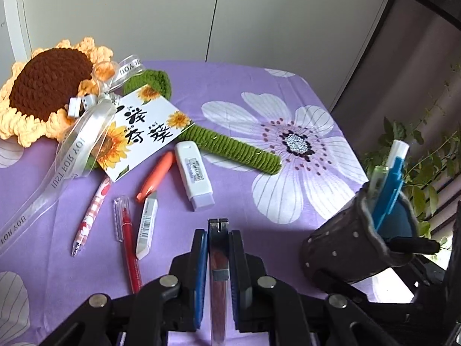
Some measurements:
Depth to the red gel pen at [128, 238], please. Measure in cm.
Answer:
18.5 centimetres.
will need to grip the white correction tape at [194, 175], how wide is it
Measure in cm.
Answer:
2.5 centimetres.
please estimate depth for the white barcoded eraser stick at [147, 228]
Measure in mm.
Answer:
184 millimetres.
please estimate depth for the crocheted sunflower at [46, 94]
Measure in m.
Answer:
0.202 metres.
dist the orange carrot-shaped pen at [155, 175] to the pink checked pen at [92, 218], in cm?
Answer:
7.5 centimetres.
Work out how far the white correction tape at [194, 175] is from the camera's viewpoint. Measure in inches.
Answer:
8.8 inches.
